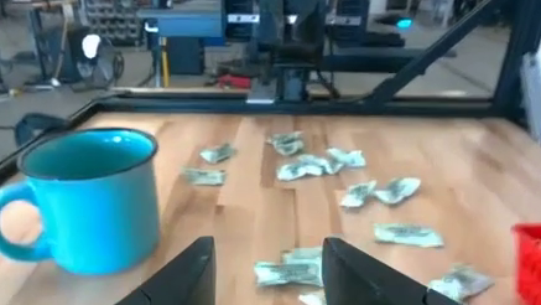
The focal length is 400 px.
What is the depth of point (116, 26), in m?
3.504
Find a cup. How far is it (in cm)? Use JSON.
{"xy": [88, 185], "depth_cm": 29.4}
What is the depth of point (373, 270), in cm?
8.4
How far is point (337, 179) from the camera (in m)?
0.486
